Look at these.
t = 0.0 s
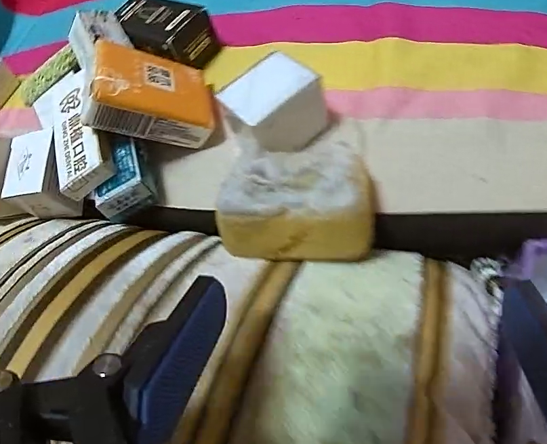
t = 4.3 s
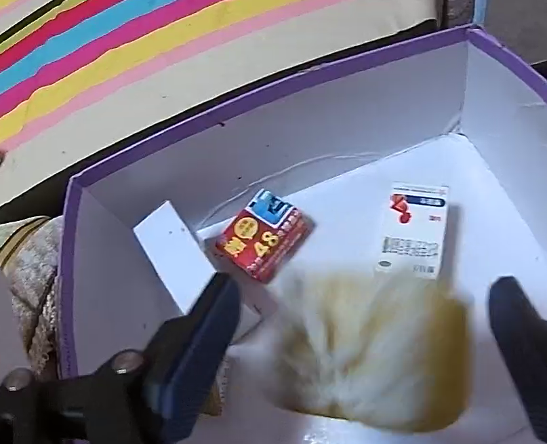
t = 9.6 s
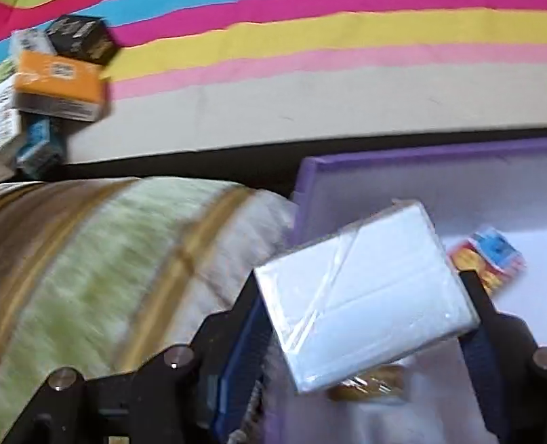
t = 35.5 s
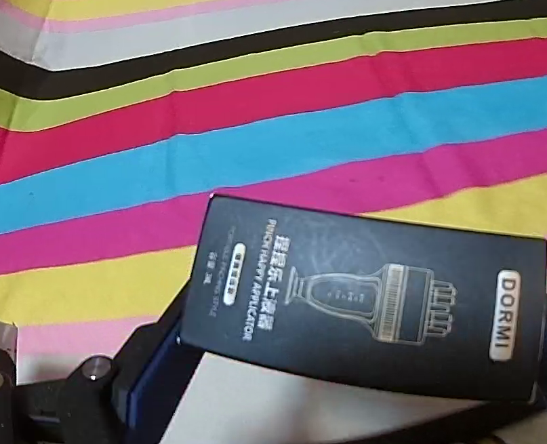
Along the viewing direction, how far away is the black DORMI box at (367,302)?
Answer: Looks like 8.1 cm.
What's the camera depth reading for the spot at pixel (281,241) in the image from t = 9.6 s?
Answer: Depth: 22.4 cm.
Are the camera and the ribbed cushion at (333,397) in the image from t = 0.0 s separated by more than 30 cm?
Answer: no
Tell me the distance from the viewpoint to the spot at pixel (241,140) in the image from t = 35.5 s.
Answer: The camera is 30.9 cm from the spot at pixel (241,140) in the image from t = 35.5 s.
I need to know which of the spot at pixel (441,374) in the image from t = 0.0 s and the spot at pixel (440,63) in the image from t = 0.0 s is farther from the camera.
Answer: The spot at pixel (440,63) in the image from t = 0.0 s lies farther out.
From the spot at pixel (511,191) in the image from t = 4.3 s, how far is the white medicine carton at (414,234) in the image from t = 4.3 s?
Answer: Roughly 9.7 cm.
